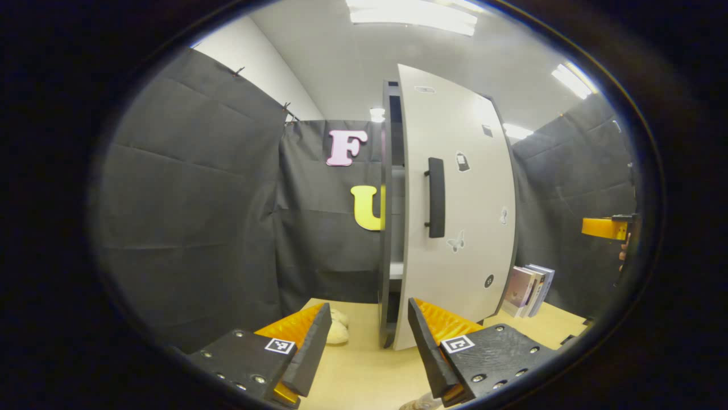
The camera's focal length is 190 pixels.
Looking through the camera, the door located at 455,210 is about 13 in away.
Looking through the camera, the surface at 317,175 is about 48 in away.
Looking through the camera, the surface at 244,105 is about 30 in away.
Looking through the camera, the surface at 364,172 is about 50 in away.
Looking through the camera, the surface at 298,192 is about 45 in away.
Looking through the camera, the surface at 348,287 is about 40 in away.
